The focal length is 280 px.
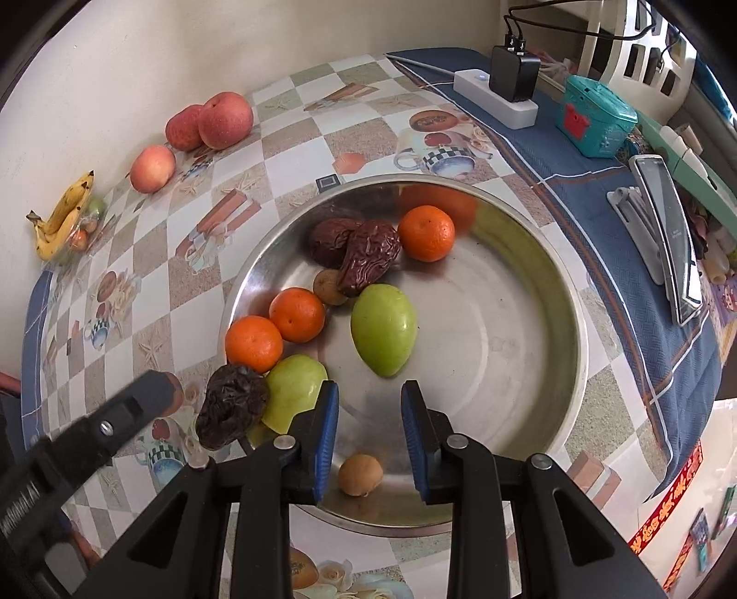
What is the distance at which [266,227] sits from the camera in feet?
0.752

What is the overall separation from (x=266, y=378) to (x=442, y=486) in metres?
0.121

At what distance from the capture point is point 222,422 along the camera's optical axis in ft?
0.403

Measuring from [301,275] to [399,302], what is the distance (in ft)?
0.278

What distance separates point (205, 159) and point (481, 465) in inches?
16.48

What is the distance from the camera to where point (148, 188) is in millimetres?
272

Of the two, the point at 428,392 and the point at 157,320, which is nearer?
the point at 428,392

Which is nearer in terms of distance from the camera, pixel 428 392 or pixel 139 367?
pixel 428 392

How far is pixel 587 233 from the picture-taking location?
0.587ft

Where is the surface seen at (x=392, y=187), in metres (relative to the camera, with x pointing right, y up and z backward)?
(0.018, 0.094, -0.191)

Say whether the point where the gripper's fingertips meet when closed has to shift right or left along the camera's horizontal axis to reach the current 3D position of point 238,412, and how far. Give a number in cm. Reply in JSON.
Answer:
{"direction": "left", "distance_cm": 6.4}

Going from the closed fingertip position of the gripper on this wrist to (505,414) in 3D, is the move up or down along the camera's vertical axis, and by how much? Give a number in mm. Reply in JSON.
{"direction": "down", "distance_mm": 25}

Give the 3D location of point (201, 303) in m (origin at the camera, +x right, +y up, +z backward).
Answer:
(-0.146, 0.011, -0.218)

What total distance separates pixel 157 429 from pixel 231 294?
0.149 metres

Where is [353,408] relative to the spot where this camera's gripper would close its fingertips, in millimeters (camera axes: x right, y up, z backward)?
(-10, -22, -46)

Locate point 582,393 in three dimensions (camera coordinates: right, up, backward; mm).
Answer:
(124, -44, -123)

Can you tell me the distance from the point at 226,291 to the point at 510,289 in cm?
22.2

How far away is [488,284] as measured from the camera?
18.7 cm

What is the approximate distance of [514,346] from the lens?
0.559ft

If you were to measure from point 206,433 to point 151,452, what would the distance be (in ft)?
0.436

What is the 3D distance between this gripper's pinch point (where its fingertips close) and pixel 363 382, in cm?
5.1

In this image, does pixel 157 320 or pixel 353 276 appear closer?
pixel 353 276

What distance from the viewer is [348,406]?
176mm

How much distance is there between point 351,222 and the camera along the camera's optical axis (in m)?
0.192

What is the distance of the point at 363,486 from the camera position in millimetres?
139
